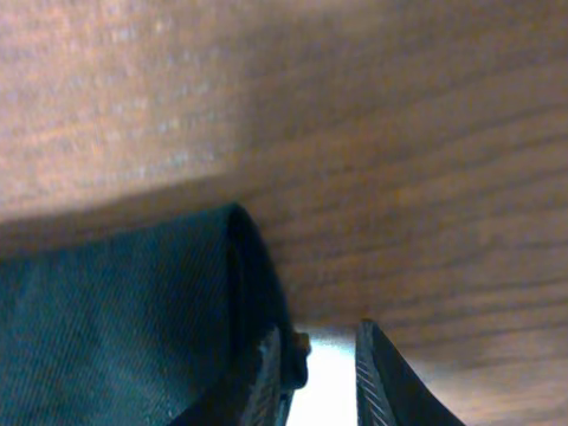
| planar fingertip move to the black cloth at (96, 330) (inches; positive means left and up) | 2.0, 0.3 |
| depth reading for the black cloth at (96, 330) (inches) | 3.5 |
